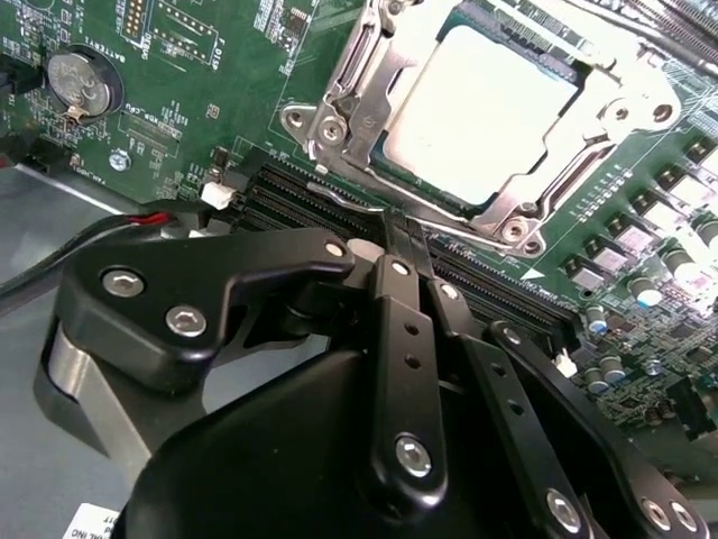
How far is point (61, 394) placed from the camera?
74 millimetres

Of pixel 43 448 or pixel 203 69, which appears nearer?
pixel 43 448

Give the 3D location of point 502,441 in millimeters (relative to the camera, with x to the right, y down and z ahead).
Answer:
(24, 29, 74)

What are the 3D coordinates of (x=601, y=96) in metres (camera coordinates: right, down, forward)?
(0.067, -0.047, 0.120)

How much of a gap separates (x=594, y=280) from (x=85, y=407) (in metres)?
0.155

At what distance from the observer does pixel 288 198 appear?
15.6 cm

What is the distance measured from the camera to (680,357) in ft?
0.598

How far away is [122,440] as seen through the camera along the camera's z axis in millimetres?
64

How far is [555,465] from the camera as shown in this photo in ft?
0.241

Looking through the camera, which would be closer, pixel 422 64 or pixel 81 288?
pixel 81 288

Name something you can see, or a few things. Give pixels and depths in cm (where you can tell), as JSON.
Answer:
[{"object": "thin wire lever", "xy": [341, 199]}, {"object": "green board", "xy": [226, 78], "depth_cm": 13.8}, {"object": "cpu cover", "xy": [350, 84], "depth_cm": 12.8}]

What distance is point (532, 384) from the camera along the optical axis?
0.340 feet

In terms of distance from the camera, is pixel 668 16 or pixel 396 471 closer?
pixel 396 471

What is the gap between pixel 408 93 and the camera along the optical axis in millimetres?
126

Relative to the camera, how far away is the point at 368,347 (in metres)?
0.089

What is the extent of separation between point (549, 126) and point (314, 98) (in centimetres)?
7.0

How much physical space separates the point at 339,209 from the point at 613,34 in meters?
0.094

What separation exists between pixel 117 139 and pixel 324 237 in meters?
0.095
